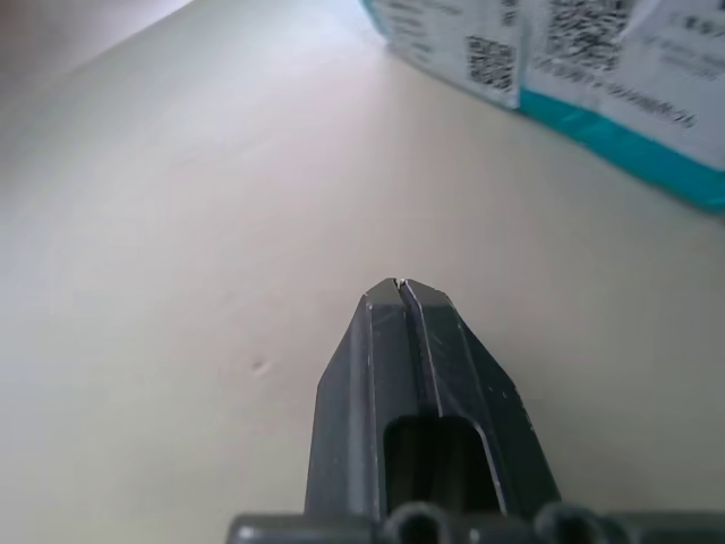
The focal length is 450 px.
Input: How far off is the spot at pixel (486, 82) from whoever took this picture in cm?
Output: approximately 12.7 centimeters
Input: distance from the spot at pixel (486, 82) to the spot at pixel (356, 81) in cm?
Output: approximately 4.3 centimeters
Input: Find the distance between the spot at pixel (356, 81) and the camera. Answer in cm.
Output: approximately 14.7 centimeters
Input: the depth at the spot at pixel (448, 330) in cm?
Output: approximately 7.0 centimeters
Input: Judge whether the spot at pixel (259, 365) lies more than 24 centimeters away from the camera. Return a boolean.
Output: false
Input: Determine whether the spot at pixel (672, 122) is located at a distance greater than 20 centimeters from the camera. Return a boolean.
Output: false
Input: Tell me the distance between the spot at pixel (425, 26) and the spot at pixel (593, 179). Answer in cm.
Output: approximately 6.4 centimeters
